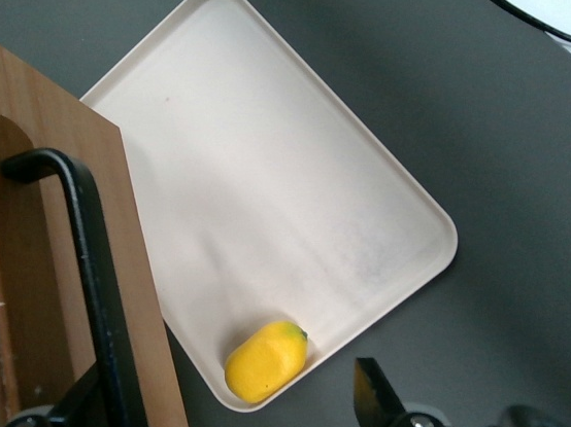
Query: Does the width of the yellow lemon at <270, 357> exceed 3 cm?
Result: yes
